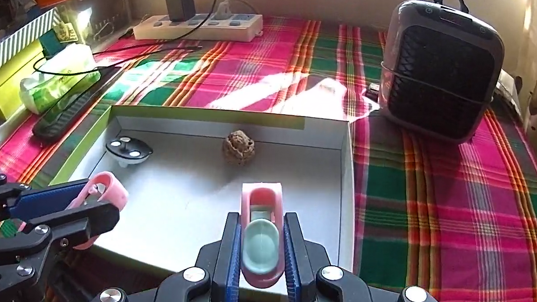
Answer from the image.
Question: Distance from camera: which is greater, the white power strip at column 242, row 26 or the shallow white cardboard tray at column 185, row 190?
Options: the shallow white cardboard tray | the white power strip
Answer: the white power strip

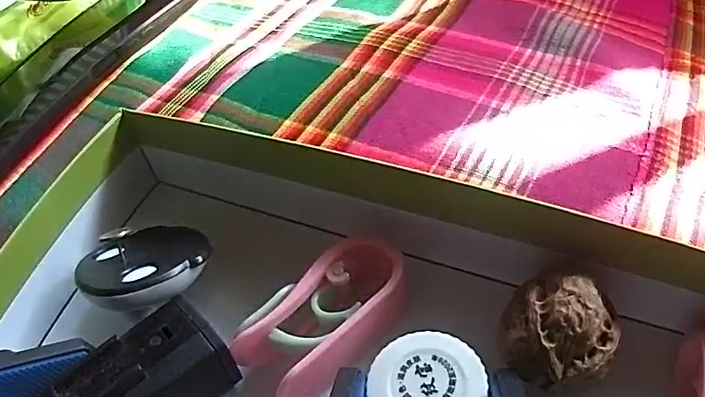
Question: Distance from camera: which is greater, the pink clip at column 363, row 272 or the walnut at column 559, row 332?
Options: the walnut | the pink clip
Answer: the pink clip

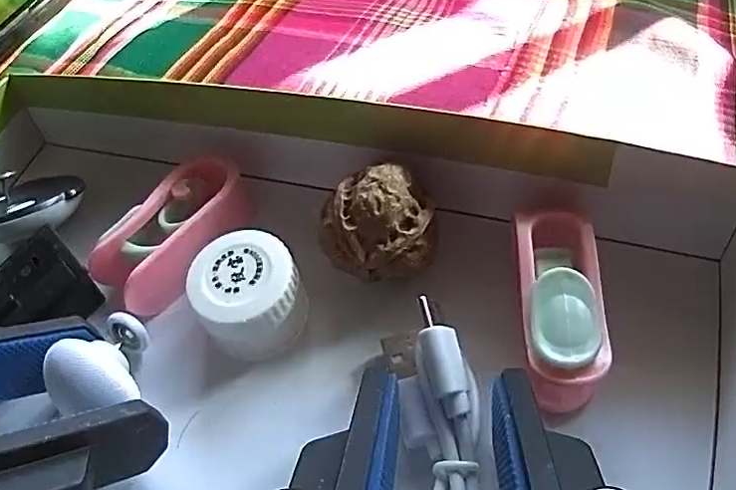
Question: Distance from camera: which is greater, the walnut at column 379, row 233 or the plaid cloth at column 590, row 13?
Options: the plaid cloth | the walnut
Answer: the plaid cloth

